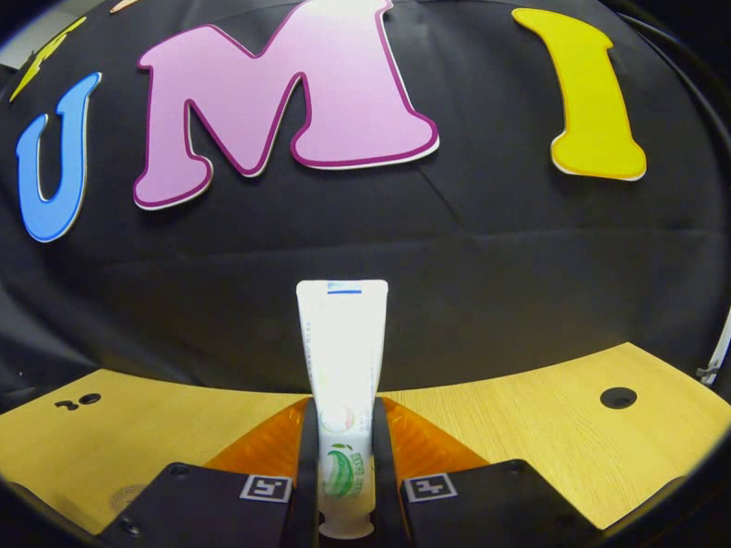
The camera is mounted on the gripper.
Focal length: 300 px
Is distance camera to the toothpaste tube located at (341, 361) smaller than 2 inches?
No.
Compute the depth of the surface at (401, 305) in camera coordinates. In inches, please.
It's roughly 13.9 inches from the lens.
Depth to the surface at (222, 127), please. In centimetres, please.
26.6 centimetres from the camera.
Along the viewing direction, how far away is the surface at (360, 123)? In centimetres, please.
27.1 centimetres, roughly.
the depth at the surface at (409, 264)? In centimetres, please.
Looks like 33.0 centimetres.
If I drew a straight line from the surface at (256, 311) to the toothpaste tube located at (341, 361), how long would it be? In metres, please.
Straight line: 0.274 metres.
